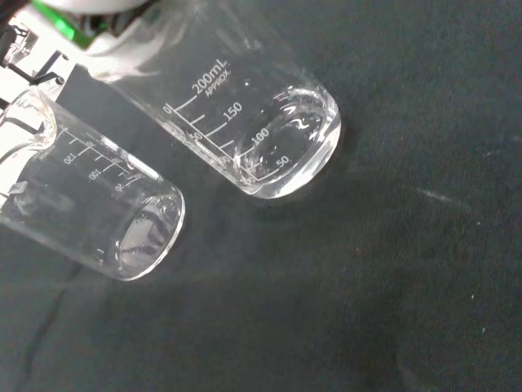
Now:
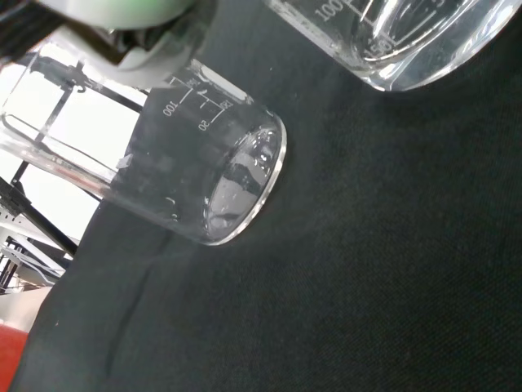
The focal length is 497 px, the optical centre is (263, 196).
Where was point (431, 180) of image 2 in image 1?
[272, 259]
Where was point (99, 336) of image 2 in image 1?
[13, 346]
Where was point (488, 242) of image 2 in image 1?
[295, 300]
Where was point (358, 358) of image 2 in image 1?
[227, 360]
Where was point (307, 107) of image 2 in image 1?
[201, 187]
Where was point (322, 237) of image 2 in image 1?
[208, 285]
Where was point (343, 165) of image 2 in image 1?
[224, 238]
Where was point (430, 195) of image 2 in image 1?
[271, 268]
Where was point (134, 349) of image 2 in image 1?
[54, 357]
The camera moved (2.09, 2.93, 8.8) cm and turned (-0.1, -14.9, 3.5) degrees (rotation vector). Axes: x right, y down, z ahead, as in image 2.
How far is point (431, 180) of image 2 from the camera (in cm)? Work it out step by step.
Match in image 1: (272, 259)
Lens distortion: small
Without the rotation = (272, 259) rotated by (0.1, 14.9, -3.5) degrees = (409, 256)
Disparity in y = 256 - 180 = 76 px
Pixels from centre = 256 - 196 = 60 px
Depth = (focal length * move down - pixels from centre * move ahead) / disparity = (497 * 2.93 - 60 * 8.8) / 76 = (1456.21 - 528) / 76 = 928.21 / 76 = 12.2 cm
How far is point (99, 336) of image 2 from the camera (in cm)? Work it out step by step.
Match in image 1: (13, 346)
Lens distortion: small
Without the rotation = (13, 346) rotated by (0.1, 14.9, -3.5) degrees = (168, 342)
Disparity in x = 168 - 99 = 69 px
Pixels from centre = 168 - 263 = -95 px
Depth = (focal length * move right - pixels from centre * move ahead) / disparity = (497 * 2.09 - (-95) * 8.8) / 69 = (1038.73 - (-836)) / 69 = 1874.73 / 69 = 27.2 cm
